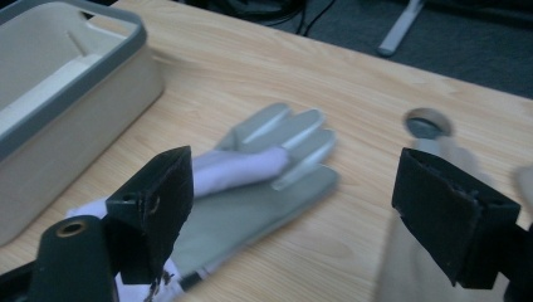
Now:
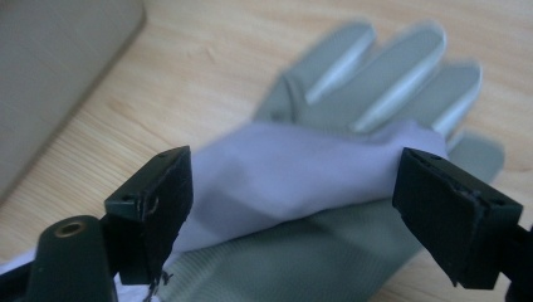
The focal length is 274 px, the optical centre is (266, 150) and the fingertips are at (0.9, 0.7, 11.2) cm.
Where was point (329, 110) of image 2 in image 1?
[255, 146]
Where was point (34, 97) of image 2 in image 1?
[99, 130]
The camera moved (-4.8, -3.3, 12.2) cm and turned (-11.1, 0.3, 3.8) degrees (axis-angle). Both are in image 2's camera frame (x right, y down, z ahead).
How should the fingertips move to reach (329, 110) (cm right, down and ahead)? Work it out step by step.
In image 1: (255, 146)
Lens distortion: small
Without the rotation = (255, 146) rotated by (11.1, -0.3, -3.8) degrees = (251, 93)
Shift in x = 251 - 329 = -78 px
Pixels from centre = 251 - 266 = -15 px
Depth = (focal length * move right - pixels from centre * move ahead) / shift = (274 * (-4.8) - (-15) * 12.2) / (-78) = (-1315.2 - (-183)) / (-78) = -1132.2 / (-78) = 14.5 cm
Right of the camera = (x - centre x) * depth / focal length = (329 - 266) * 14.5 / 274 = 3.3 cm
Down from the camera = (y - centre y) * depth / focal length = (110 - 150) * 14.5 / 274 = -2.1 cm
From the fingertips = (right, down, depth) - fingertips = (3.3, -2.1, 14.5) - (0.9, 0.7, 11.2) = (2.4, -2.8, 3.3) cm
Is that point where the fingertips would close? no
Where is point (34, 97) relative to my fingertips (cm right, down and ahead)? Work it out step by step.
In image 1: (99, 130)
Lens distortion: small
Without the rotation = (99, 130) rotated by (11.1, -0.3, -3.8) degrees = (89, 87)
Shift in x = 89 - 34 = 55 px
Pixels from centre = 89 - 266 = -177 px
Depth = (focal length * move right - pixels from centre * move ahead) / shift = (274 * (-4.8) - (-177) * 12.2) / 55 = (-1315.2 - (-2159.4)) / 55 = 844.2 / 55 = 15.3 cm
Right of the camera: about -13.1 cm
Down from the camera: about -3.0 cm
From the fingertips = (right, down, depth) - fingertips = (-13.1, -3.0, 15.3) - (0.9, 0.7, 11.2) = (-14.0, -3.7, 4.1) cm
Is that point where the fingertips would close? no
